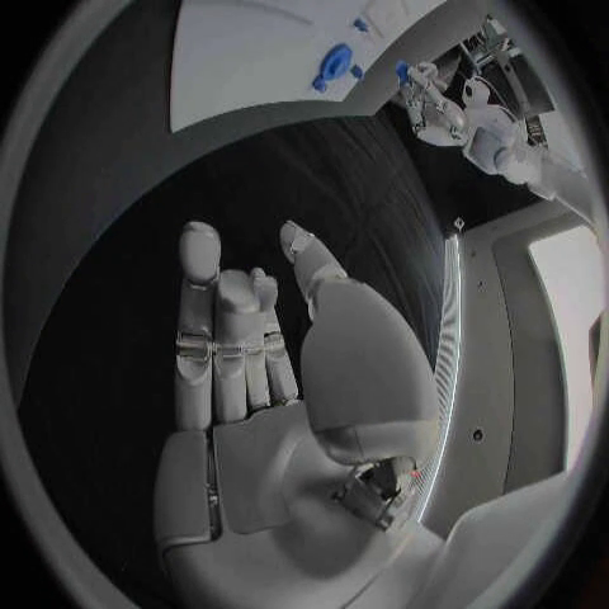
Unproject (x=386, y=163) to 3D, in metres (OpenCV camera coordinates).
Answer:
(0.814, -1.062, 1.282)

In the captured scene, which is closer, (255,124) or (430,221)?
(255,124)

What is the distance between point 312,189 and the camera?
75.5cm

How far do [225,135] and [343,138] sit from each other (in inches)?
45.52

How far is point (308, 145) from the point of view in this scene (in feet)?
2.572

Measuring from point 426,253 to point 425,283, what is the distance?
0.335 meters

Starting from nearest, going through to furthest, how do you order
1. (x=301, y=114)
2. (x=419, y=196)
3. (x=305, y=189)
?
1. (x=301, y=114)
2. (x=305, y=189)
3. (x=419, y=196)

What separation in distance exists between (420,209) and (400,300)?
1.232 meters

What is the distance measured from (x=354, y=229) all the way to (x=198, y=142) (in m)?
0.855

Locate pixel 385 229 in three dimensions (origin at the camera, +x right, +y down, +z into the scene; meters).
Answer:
(0.588, -0.414, 1.053)

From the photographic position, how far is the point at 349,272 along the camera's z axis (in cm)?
81.4

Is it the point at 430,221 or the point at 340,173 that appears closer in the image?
the point at 340,173

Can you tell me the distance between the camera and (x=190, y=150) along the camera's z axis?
15.8 cm

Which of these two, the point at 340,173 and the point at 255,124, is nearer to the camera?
the point at 255,124

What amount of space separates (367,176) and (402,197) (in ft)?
1.920

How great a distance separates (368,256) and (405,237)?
0.611 metres

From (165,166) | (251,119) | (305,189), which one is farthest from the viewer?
(305,189)

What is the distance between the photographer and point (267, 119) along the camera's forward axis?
220 millimetres

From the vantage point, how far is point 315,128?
83.7cm

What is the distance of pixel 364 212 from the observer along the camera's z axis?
37.43 inches

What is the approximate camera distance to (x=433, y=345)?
4.284ft

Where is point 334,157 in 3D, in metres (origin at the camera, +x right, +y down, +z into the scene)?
(0.208, -0.708, 0.881)

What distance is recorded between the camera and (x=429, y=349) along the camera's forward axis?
1.251 m
